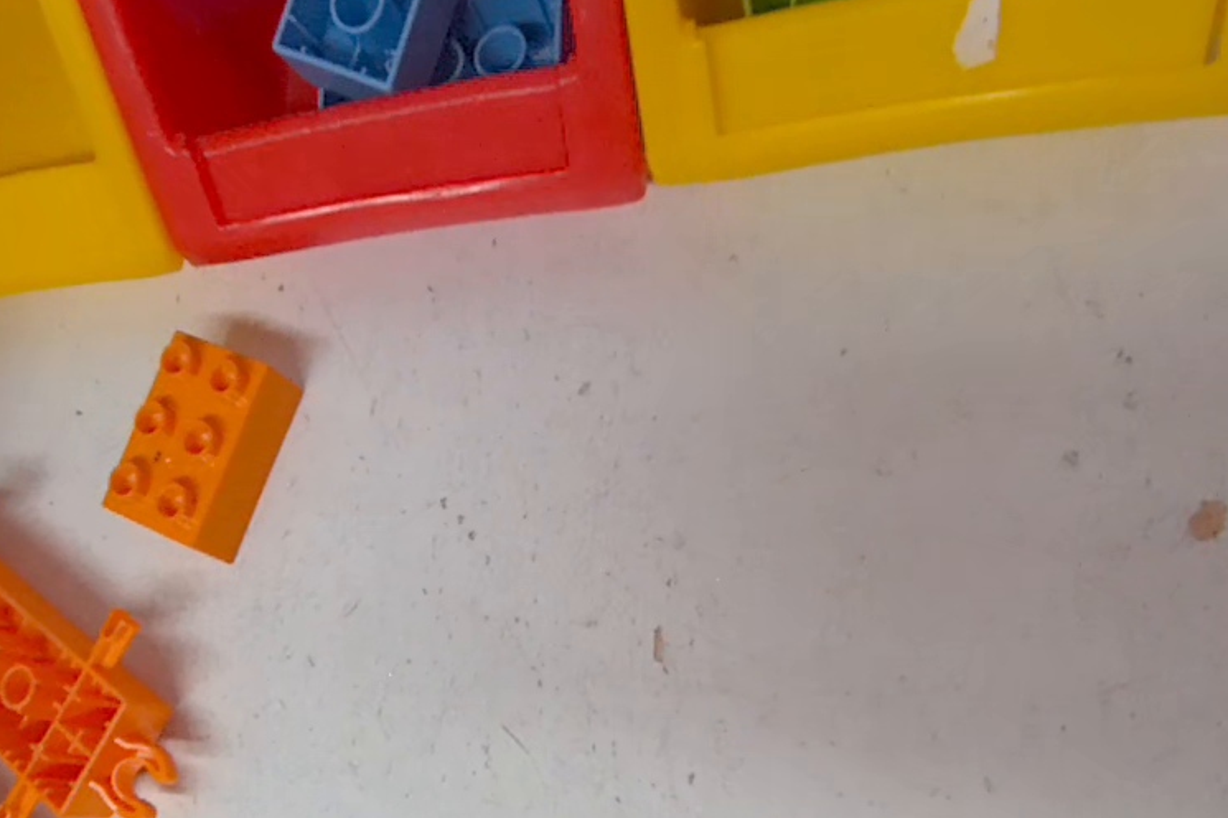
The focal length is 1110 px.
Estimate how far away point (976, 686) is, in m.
0.225
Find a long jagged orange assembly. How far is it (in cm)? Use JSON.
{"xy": [5, 655], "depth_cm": 28.8}
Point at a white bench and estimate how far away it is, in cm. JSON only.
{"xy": [846, 701], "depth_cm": 23.3}
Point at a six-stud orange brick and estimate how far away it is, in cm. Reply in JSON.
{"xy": [203, 446], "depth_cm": 28.0}
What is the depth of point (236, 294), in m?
0.312
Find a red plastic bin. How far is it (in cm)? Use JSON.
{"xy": [401, 177], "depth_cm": 25.7}
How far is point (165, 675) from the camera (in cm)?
29.4
